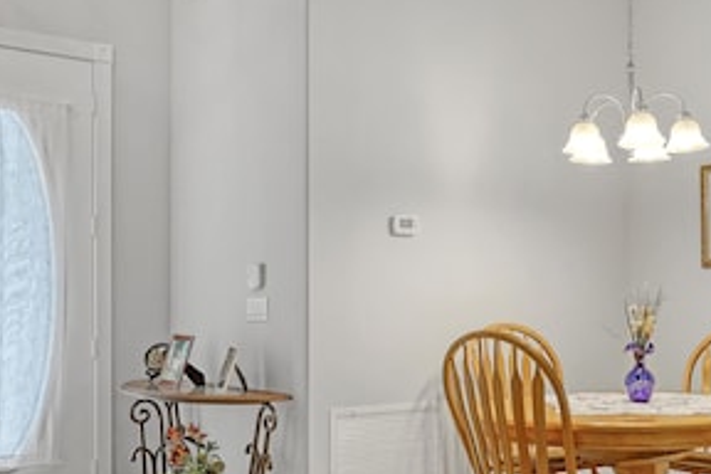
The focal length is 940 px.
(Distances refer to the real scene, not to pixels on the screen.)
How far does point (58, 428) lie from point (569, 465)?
114 inches

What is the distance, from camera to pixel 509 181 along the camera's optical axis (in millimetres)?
4630

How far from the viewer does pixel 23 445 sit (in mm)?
4668

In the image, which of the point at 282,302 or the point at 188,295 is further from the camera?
the point at 188,295

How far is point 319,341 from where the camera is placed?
3943 millimetres

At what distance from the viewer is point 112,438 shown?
4948 mm

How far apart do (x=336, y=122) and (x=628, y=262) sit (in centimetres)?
201

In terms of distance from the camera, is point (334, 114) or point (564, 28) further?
point (564, 28)

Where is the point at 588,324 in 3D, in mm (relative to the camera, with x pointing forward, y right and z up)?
(4923, 1246, -470)

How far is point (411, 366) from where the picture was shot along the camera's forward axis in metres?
4.20

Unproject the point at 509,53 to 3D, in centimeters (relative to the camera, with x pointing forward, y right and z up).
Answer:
(469, 77, 90)

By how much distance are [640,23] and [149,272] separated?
2994mm

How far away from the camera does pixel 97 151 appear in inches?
197

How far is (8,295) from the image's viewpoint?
4682 millimetres

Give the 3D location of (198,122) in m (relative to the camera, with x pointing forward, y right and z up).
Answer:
(4.90, -0.79, 0.58)

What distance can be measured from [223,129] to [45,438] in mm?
1783

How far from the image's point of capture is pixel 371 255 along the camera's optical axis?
412 cm

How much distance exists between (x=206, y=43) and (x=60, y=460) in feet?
7.33

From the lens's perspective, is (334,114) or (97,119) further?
(97,119)

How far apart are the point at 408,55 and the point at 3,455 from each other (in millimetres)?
2739

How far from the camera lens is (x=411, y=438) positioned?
13.7 feet
